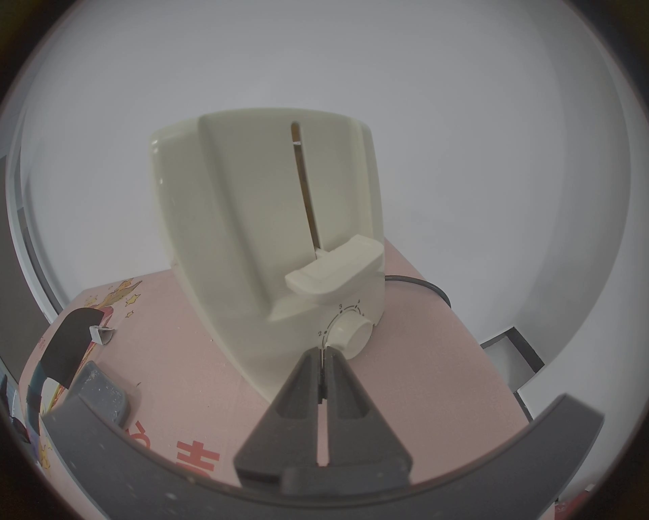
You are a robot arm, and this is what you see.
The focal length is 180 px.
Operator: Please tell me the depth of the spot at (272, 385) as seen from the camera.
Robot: 86mm.
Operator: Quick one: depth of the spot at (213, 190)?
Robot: 48mm.
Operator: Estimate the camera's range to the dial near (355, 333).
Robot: 94mm.
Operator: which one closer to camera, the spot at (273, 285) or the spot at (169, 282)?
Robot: The spot at (273, 285).
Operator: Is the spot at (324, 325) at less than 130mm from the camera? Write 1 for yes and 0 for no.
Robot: 1
